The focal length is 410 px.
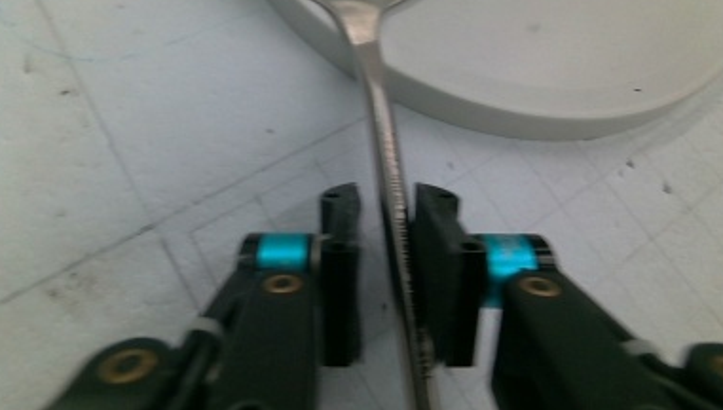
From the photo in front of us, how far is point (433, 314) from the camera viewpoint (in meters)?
0.084

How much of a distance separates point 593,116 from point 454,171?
0.157 feet

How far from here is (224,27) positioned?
0.130 metres

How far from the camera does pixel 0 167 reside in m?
0.105

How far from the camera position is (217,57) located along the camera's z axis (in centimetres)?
12.7

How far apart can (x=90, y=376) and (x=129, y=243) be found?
6.1 centimetres

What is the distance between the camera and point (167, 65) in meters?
0.123

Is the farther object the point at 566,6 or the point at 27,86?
the point at 566,6

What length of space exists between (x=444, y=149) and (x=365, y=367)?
0.069 metres

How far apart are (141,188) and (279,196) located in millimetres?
38

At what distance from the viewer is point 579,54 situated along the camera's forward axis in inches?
5.42

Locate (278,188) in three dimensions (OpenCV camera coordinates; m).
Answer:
(-0.024, -0.005, 0.117)

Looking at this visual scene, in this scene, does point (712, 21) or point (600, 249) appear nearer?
point (600, 249)

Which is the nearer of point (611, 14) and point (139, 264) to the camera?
point (139, 264)

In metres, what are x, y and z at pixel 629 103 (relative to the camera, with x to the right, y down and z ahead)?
(0.086, -0.033, 0.135)

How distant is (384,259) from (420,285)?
0.013 metres

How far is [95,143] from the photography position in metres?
0.112

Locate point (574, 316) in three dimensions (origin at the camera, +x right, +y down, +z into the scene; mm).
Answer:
(32, 17, 64)

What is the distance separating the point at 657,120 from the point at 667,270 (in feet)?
0.180

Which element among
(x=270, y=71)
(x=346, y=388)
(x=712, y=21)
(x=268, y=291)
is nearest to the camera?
(x=268, y=291)

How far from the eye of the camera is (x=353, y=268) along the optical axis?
7.5 cm

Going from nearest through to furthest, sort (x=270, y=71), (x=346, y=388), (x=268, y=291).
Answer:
(x=268, y=291) → (x=346, y=388) → (x=270, y=71)

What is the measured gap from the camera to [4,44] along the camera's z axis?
11.6cm
